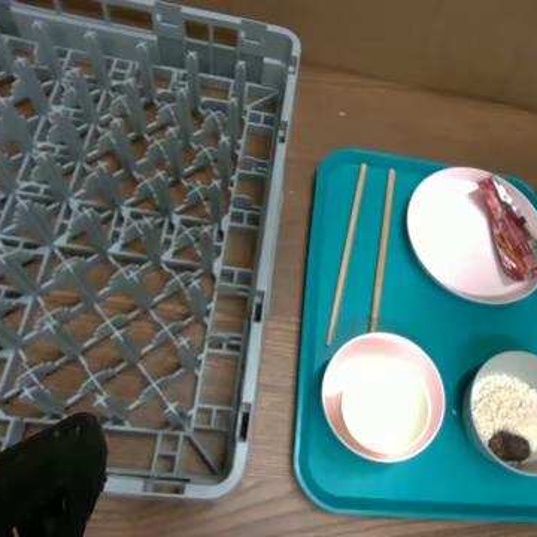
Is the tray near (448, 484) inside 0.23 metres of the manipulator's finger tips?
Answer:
no
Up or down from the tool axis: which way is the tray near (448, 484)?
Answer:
down
